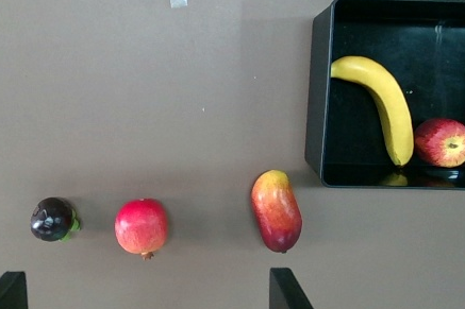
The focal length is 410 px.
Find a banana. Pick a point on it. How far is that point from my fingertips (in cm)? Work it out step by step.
Where the fingertips would meet: pixel (150, 279), depth: about 16.4 cm
Banana: pixel (380, 104), depth: about 58.7 cm
Ahead = object depth - fingertip depth = 58.7 - 16.4 = 42.3 cm
Right of the fingertips: about 30.2 cm
Down from the fingertips: about -8.9 cm
Straight-line distance = sqrt(ahead^2 + right^2 + down^2) = sqrt(42.3^2 + 30.2^2 + (-8.9)^2) = 52.7 cm
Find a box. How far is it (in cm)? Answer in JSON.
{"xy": [317, 108], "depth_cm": 55.0}
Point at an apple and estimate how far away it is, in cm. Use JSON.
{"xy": [443, 142], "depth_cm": 55.6}
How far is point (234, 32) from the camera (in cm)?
59.9
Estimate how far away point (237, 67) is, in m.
0.605
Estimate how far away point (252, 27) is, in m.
0.598
